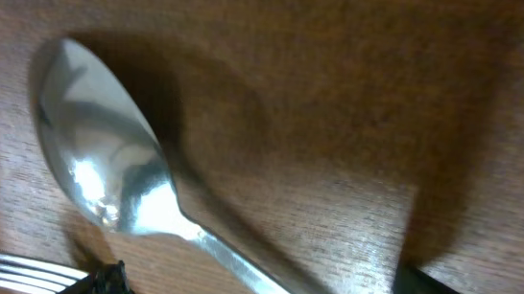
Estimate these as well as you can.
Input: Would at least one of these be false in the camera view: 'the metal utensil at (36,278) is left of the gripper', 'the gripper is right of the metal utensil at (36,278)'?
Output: no
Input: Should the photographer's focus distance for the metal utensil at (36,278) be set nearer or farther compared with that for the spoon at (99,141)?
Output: farther
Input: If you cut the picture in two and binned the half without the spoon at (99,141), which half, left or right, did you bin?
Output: right
